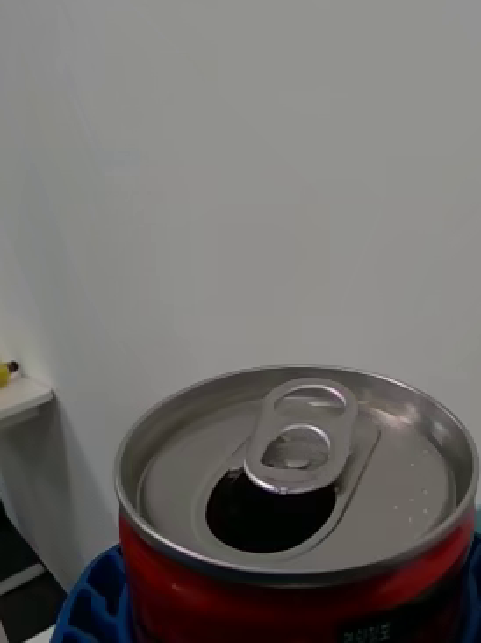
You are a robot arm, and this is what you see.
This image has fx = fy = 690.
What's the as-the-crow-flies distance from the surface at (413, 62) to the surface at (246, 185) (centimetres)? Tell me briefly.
Approximately 24.5 centimeters.

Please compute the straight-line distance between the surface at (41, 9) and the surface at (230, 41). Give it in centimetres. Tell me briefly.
The distance is about 47.7 centimeters.

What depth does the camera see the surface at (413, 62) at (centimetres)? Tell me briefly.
44.2 centimeters, roughly.

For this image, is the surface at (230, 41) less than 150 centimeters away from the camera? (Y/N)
Y

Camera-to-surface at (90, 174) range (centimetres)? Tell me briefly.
About 99.6 centimeters from the camera.

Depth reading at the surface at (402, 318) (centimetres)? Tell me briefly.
The surface at (402, 318) sits about 52.7 centimeters away.

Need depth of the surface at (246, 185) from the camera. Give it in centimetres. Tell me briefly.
Estimated at 65.9 centimeters.

